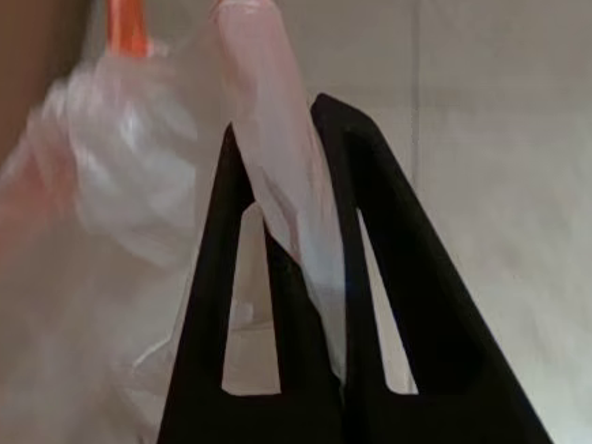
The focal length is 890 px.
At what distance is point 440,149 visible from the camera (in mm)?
726

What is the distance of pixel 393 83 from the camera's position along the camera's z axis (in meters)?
0.754

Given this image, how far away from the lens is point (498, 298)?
67.7 centimetres

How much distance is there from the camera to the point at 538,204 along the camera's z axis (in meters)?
0.703

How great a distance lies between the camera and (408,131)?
0.735 m
